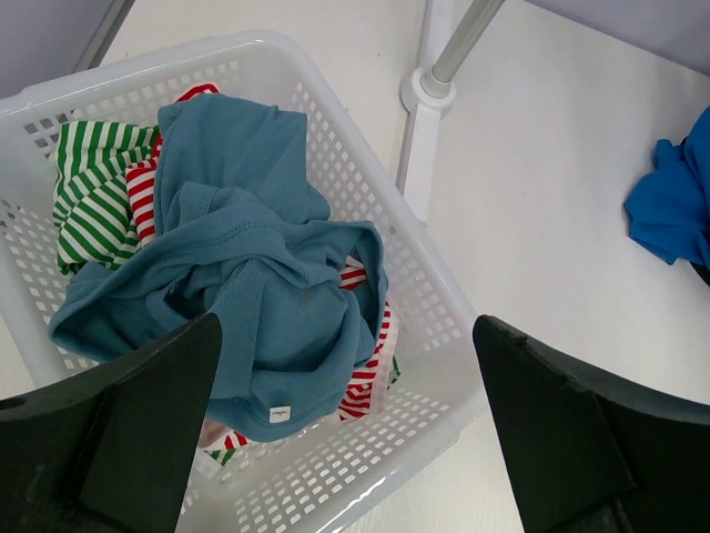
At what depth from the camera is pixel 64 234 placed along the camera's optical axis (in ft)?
0.96

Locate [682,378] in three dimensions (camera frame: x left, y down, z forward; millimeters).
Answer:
(-360, 119, 472)

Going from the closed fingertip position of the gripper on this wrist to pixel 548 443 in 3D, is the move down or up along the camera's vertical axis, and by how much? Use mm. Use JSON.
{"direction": "down", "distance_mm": 19}

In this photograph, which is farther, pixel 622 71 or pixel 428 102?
pixel 622 71

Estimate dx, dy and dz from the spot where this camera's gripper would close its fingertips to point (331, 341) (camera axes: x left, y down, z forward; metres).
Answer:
(0.014, 0.025, 0.120)

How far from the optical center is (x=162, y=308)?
0.25 meters

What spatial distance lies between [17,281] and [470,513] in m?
0.39

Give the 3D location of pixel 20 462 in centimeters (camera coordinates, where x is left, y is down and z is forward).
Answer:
(4.7, 2.7, 6.0)

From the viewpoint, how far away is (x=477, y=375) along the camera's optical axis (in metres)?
0.31

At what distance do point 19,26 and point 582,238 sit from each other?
23.33 inches

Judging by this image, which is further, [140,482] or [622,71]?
[622,71]

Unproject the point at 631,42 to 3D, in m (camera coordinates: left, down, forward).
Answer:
(-0.403, -0.333, 0.626)

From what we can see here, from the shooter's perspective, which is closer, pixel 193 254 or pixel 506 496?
pixel 193 254

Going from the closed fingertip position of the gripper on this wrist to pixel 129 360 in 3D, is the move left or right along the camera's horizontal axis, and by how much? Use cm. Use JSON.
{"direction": "left", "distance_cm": 5.1}

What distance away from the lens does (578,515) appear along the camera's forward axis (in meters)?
0.08

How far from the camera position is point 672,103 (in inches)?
23.86

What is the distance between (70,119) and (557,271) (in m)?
0.47

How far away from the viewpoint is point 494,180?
492mm

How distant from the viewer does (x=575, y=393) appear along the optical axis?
8.4cm

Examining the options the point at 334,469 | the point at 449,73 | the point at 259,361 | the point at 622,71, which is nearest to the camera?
the point at 259,361

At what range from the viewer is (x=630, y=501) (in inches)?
2.72

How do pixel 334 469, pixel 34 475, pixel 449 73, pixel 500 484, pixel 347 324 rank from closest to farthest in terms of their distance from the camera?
pixel 34 475 < pixel 347 324 < pixel 334 469 < pixel 500 484 < pixel 449 73

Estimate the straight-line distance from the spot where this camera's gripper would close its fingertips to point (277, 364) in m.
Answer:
0.11

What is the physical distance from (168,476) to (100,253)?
229 millimetres

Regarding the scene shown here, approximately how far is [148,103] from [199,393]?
0.29 m

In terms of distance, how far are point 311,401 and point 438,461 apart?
0.20 meters

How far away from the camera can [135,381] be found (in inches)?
3.57
